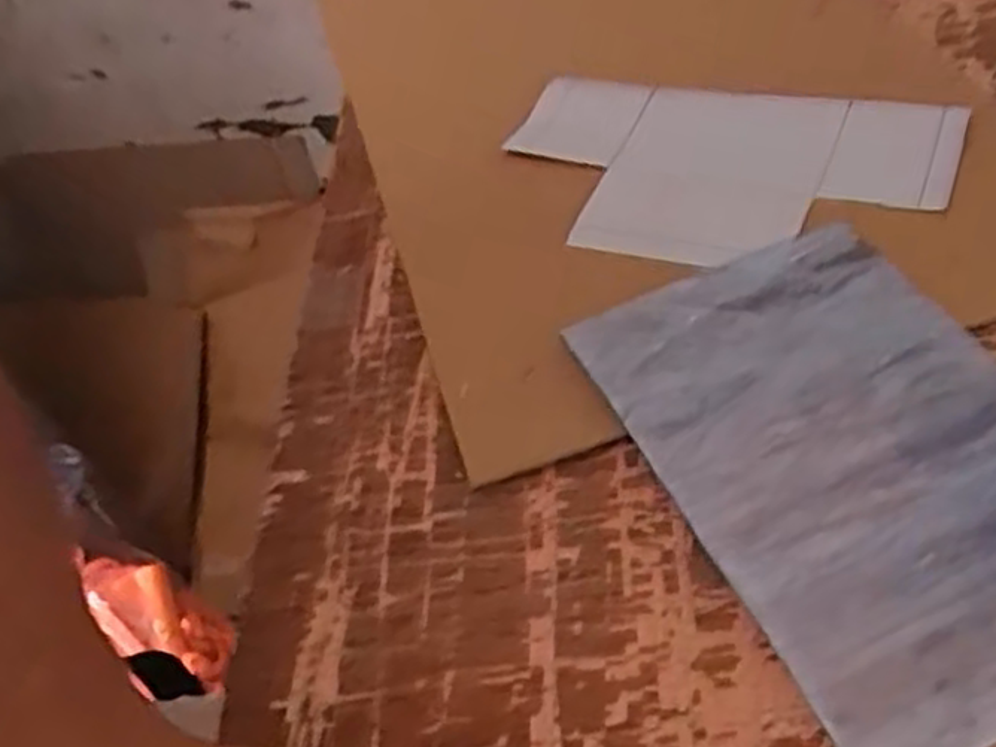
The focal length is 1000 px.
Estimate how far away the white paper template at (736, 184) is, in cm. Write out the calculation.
Edge pixels: (504, 148), (954, 181)
Real span ≈ 17.0 cm
Apparent span = √((954 − 504)² + (181 − 148)²) = 451 px
Distance from the camera = focal length × real span ÷ apparent span = 1000 × 17.0 ÷ 451 = 37.7 cm
